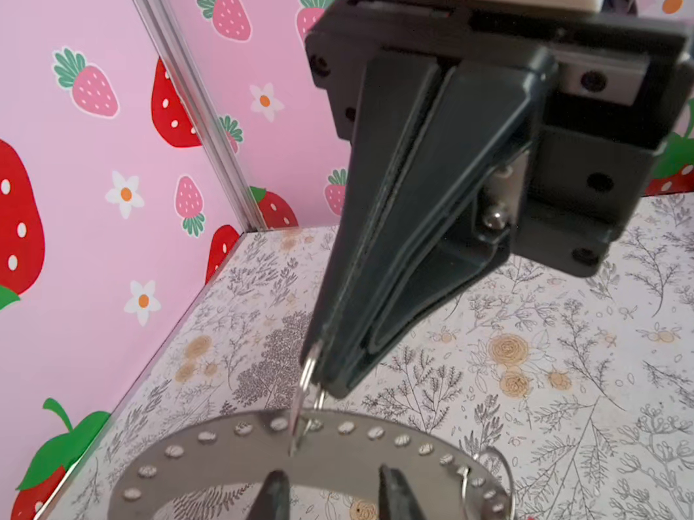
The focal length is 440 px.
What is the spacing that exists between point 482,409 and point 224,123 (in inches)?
24.06

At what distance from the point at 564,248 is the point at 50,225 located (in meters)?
0.59

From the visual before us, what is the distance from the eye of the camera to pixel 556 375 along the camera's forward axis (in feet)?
1.40

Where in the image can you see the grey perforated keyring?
[202, 458]

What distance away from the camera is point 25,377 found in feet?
1.63

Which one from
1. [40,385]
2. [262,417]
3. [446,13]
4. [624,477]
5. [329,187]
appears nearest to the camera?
[262,417]

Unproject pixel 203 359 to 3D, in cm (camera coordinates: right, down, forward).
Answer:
(-19.3, 12.4, 59.2)

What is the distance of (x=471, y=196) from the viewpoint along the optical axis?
0.348 feet

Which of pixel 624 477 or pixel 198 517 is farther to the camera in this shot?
pixel 198 517

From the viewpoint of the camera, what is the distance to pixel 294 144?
0.75 metres

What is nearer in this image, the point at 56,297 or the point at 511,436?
the point at 511,436

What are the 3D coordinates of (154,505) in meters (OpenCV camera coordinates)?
(-0.047, 0.056, 0.109)

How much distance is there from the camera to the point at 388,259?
0.10 meters

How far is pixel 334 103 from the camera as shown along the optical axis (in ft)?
0.47

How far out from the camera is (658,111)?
0.11 m

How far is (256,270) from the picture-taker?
0.72 m

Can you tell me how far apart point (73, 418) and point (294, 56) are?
55.3cm

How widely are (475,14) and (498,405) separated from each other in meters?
0.37
